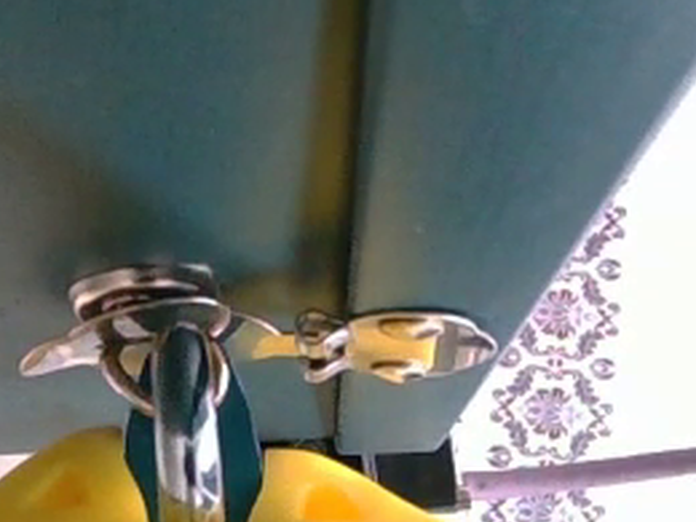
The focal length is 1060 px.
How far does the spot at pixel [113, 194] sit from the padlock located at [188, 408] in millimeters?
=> 18 mm.
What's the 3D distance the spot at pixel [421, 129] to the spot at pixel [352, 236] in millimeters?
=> 18 mm.
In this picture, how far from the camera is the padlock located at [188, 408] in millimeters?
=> 79 mm.
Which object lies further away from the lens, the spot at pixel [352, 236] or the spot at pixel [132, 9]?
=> The spot at pixel [352, 236].
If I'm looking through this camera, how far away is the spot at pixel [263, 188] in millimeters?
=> 72 mm.
